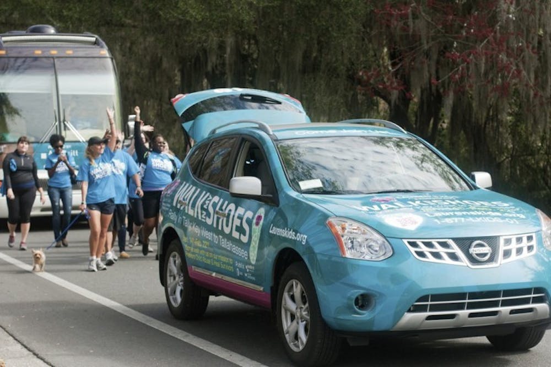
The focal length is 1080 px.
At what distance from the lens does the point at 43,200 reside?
57.0 ft

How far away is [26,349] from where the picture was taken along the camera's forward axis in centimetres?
790

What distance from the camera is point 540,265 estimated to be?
6781mm

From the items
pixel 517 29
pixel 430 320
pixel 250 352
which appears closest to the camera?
pixel 430 320

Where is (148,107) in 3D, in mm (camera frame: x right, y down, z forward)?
(-3262, -1960, 27672)

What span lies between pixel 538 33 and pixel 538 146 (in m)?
2.94

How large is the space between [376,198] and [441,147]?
16263 mm

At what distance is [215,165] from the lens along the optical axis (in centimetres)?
884

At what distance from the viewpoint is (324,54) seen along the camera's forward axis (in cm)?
2234

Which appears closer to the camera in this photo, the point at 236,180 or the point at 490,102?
the point at 236,180

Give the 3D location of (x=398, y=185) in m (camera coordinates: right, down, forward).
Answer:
(0.88, 0.01, 7.66)

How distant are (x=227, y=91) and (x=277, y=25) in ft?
31.1

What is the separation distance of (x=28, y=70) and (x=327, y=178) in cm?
1277

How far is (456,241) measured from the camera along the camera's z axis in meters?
6.61

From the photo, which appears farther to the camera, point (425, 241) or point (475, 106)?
point (475, 106)

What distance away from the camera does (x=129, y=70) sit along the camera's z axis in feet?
87.3

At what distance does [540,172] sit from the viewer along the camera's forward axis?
2167 centimetres

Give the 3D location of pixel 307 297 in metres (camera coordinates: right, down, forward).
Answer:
(0.21, 0.73, 6.88)

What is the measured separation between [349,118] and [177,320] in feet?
45.4

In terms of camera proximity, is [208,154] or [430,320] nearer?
[430,320]

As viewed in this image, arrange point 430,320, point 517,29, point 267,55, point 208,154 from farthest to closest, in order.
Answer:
point 267,55, point 517,29, point 208,154, point 430,320

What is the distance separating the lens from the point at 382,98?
23188 mm

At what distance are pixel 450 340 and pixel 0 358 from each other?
3.29 m
